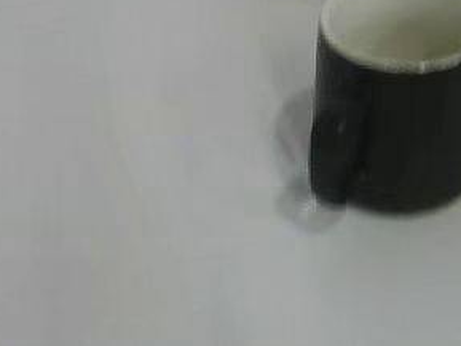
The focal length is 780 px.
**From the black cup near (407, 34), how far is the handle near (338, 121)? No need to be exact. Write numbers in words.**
three inches

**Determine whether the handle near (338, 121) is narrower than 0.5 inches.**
no

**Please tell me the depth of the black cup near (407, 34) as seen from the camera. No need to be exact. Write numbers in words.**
sixteen inches

